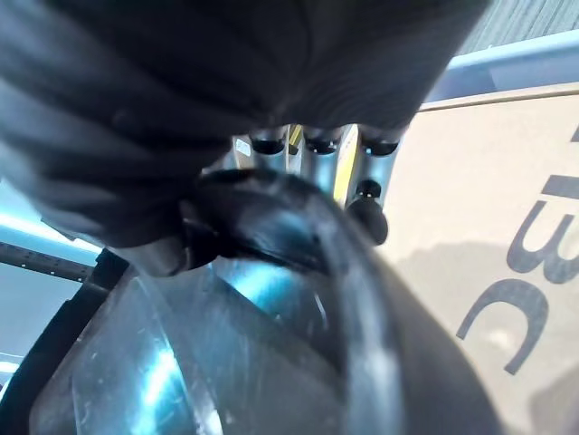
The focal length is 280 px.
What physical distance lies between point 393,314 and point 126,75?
0.09 metres

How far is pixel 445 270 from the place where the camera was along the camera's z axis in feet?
0.81

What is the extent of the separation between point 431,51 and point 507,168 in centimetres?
22.4

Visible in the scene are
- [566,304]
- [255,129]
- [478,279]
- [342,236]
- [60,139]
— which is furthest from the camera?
[478,279]

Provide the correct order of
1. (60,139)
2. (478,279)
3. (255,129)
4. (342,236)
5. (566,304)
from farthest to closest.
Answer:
1. (478,279)
2. (566,304)
3. (342,236)
4. (255,129)
5. (60,139)

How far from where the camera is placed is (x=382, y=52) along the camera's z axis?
0.212ft

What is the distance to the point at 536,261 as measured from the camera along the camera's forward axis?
19.9 cm

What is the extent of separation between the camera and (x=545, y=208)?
0.20 metres

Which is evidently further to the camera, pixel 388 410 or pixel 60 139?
pixel 388 410

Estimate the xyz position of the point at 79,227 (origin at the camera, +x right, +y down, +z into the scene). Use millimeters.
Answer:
(-48, -1, 69)

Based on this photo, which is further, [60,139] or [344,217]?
[344,217]

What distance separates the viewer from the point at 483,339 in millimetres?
206

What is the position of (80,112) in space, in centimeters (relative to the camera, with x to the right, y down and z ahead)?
(-3.5, -2.1, 5.1)

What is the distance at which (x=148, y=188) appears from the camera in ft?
0.22

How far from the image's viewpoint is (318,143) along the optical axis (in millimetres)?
132

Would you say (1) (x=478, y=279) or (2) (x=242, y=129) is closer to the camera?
(2) (x=242, y=129)

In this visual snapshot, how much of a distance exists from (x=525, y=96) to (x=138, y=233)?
30.9cm

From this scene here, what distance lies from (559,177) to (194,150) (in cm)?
25.9

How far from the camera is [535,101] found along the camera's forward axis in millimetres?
227

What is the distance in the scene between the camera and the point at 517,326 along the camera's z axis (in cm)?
19.4

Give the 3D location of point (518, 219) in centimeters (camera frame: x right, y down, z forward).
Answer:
(18.2, -0.9, 21.5)

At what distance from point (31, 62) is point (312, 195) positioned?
0.237ft

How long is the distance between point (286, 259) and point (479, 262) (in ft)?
0.62
